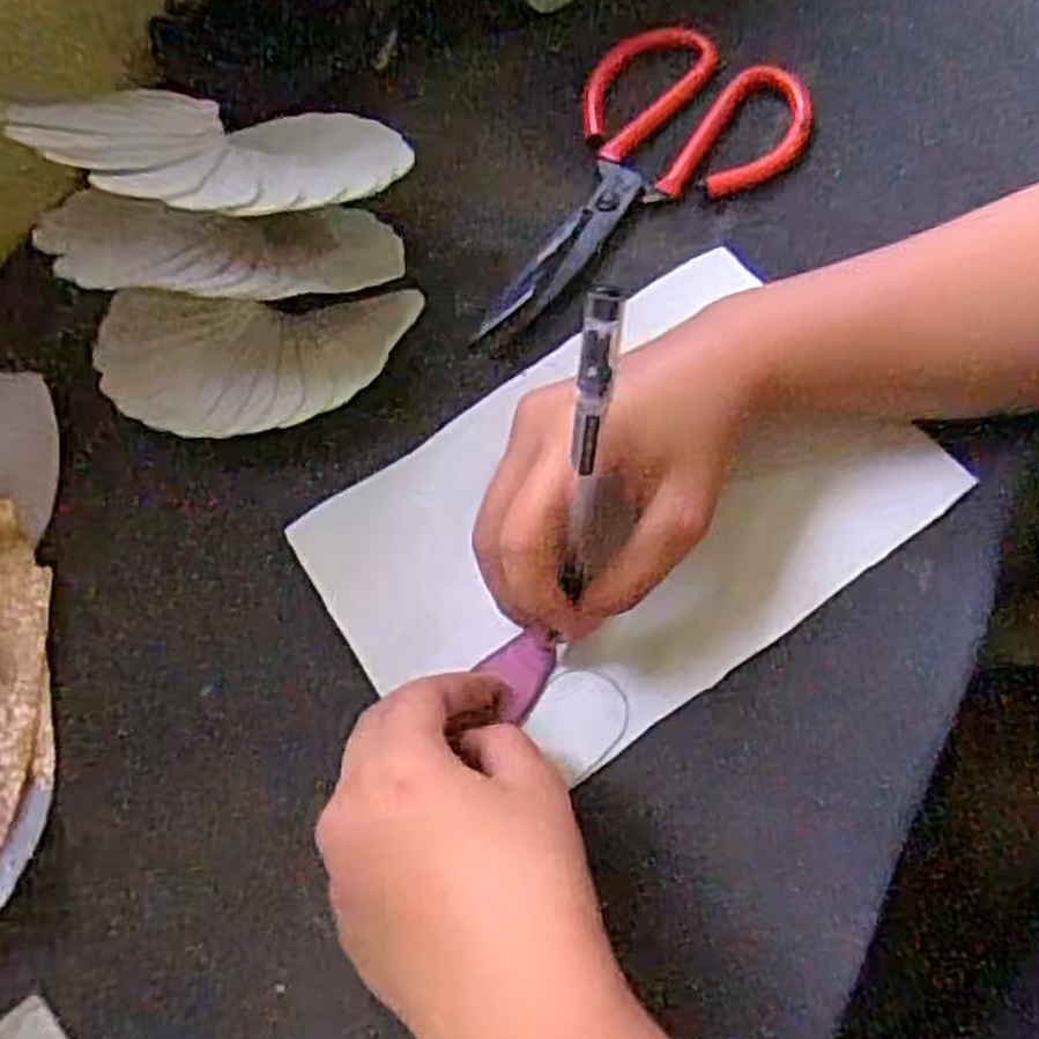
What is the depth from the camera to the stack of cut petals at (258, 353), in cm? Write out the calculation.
Edges: (94, 345), (403, 339)
Actual span parallel to the image plane ~ 12.7 cm
Span in pixels = sqrt((403 - 94)**2 + (345 - 339)**2) = 309 px
Focal length ~ 920 px
Depth = focal length * actual span / span in pixels = 920 * 12.7 / 309 = 37.8 cm
